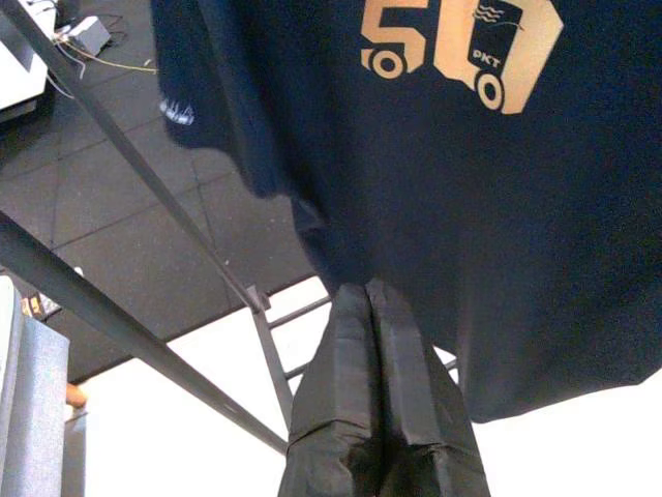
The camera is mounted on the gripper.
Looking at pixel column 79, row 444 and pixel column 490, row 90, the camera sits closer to pixel column 490, row 90.
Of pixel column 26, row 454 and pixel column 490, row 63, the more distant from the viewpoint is pixel column 26, row 454.
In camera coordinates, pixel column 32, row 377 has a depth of 26.9 in.
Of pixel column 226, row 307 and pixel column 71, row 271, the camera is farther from pixel column 226, row 307.
